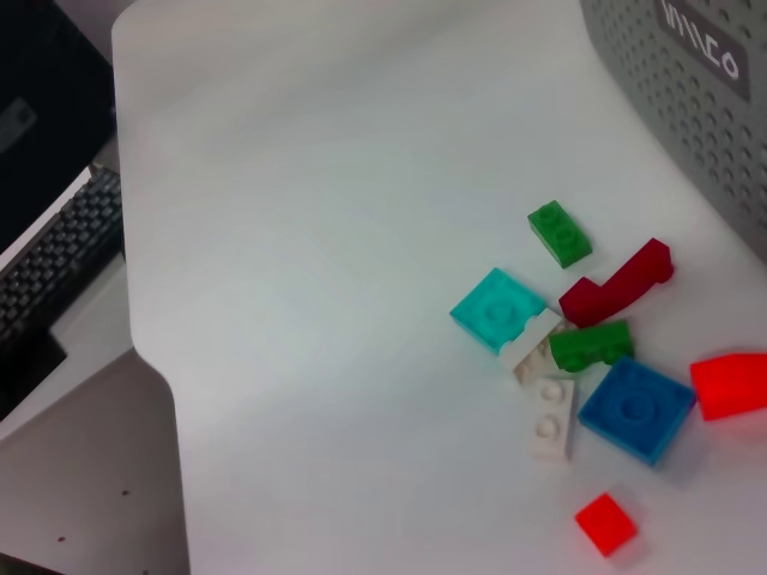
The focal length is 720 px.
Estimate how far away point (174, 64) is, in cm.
59.3
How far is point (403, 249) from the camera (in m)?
0.39
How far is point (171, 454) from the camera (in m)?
0.89
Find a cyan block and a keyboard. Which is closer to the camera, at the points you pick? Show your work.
Cyan block: at (502, 307), depth ≈ 33.0 cm
Keyboard: at (48, 256), depth ≈ 84.1 cm
Depths: 33.0 < 84.1
Closer to the camera: cyan block
